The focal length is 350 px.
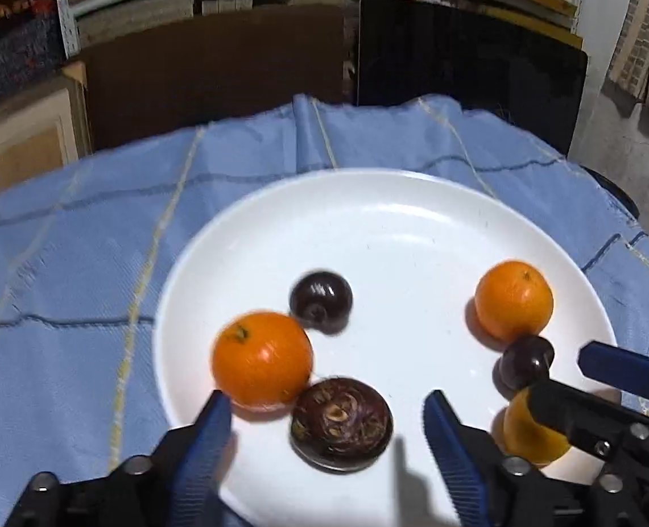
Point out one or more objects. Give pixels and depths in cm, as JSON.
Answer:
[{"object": "yellow-orange fruit", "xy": [531, 434], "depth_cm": 11.6}, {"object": "dark purple mangosteen", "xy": [342, 423], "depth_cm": 12.7}, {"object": "white plate", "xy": [388, 230], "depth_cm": 25.1}]

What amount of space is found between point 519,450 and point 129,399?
0.198 meters

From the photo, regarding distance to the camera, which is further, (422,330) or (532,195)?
(532,195)

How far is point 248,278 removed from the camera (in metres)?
0.209

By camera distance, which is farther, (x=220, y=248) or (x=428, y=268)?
(x=428, y=268)

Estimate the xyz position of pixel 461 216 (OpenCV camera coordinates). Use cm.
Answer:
(10.5, -3.8, 25.5)

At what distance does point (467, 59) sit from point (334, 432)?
1238 millimetres

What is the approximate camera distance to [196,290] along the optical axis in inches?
7.20

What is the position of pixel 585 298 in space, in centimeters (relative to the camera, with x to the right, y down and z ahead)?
(16.8, 1.7, 18.0)

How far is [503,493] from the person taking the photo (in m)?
0.058

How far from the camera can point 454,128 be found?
0.394 metres

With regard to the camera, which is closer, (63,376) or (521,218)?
(63,376)

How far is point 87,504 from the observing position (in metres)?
0.054

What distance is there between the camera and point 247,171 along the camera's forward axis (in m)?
0.331

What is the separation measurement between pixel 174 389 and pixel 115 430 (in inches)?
2.31

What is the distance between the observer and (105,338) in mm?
189

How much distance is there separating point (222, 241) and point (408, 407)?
0.143 m

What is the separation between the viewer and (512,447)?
0.123 metres
